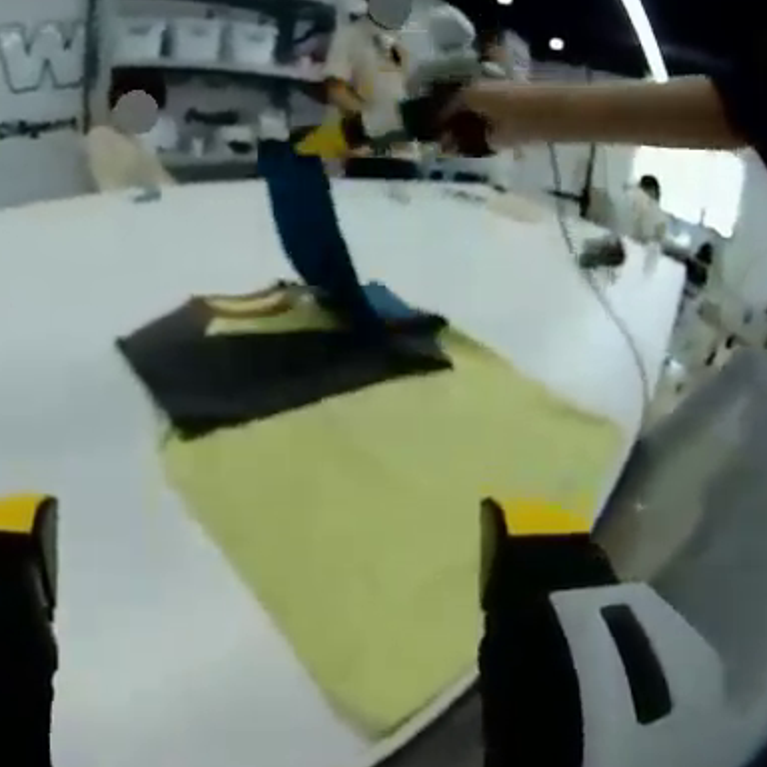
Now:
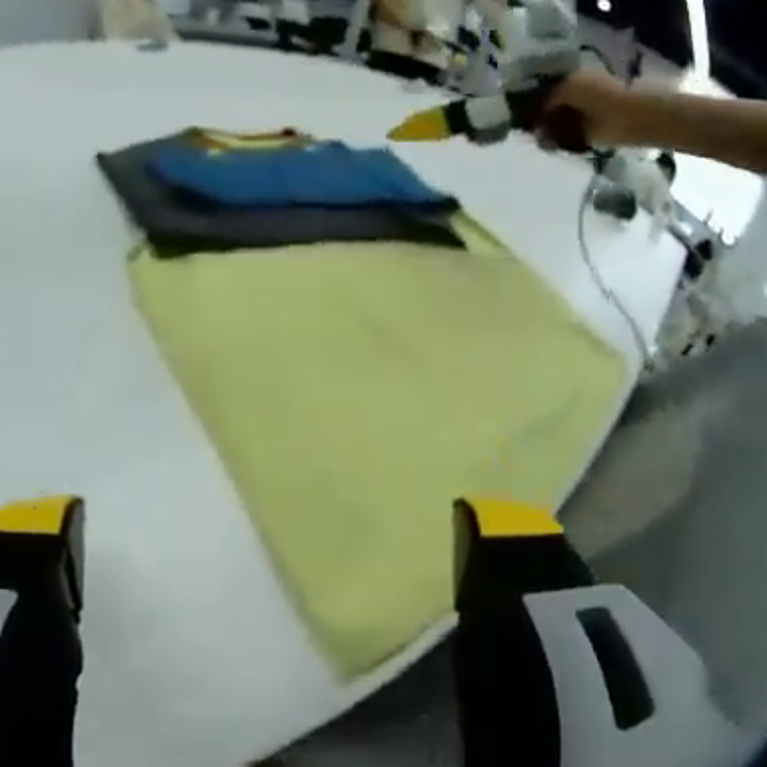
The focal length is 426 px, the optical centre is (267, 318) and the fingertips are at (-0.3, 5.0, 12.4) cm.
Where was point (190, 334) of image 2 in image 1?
[220, 505]
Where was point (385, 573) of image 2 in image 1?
[400, 657]
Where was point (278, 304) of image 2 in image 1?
[291, 465]
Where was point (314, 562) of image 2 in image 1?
[338, 658]
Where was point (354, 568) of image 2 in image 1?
[373, 658]
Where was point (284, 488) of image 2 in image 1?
[308, 611]
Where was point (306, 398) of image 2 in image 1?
[321, 541]
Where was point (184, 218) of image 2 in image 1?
[204, 400]
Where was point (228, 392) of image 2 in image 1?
[257, 547]
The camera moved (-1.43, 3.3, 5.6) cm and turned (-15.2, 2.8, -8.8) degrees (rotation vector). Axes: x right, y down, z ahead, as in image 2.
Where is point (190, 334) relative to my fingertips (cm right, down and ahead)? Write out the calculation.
Same point in image 1: (220, 505)
Lens distortion: too large to triangulate
Depth ~ 21.6 cm
Right of the camera = (x - centre x) * depth / focal length = (190 - 267) * 21.6 / 426 = -3.9 cm
Down from the camera = (y - centre y) * depth / focal length = (334 - 318) * 21.6 / 426 = 0.8 cm
From the fingertips = (right, down, depth) - fingertips = (-3.9, 0.8, 21.6) - (-0.3, 5.0, 12.4) = (-3.6, -4.2, 9.2) cm
Would closing now pinch that exact spot? no
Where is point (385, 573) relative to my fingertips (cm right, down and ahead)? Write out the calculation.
Same point in image 1: (400, 657)
Lens distortion: noticeable, but triangulation still works here
With the camera's turn undone = (400, 657) rotated by (15.2, -2.8, 8.8) degrees = (322, 511)
Disparity in x = 322 - 385 = -63 px
Pixels from centre = 322 - 267 = 55 px
Depth = (focal length * move right - pixels from centre * move ahead) / disparity = (426 * (-1.43) - 55 * 5.6) / (-63) = (-609.18 - 308) / (-63) = -917.18 / (-63) = 14.6 cm
Right of the camera ~ 4.8 cm
Down from the camera ~ 10.4 cm
From the fingertips = (right, down, depth) - fingertips = (4.8, 10.4, 14.6) - (-0.3, 5.0, 12.4) = (5.1, 5.4, 2.2) cm
Would closing now pinch that exact spot? no
